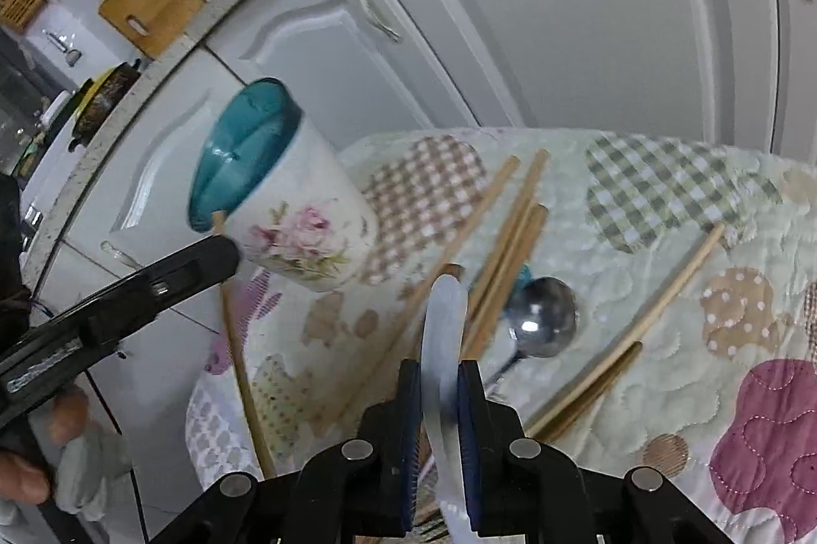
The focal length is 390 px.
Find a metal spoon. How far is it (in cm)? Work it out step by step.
Pixel: (538, 318)
Endpoints: (508, 327), (571, 341)
Size in the image = √((571 - 508)² + (341 - 327)²) = 65 px
Real size ≈ 3.3 cm
Distance from the camera = focal length × real size / size in the image = 390 × 3.3 / 65 = 19.8 cm
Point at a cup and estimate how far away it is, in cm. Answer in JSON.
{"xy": [286, 204], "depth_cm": 23.7}
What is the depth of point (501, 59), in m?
0.450
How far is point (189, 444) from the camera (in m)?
0.313
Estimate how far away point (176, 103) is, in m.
0.588
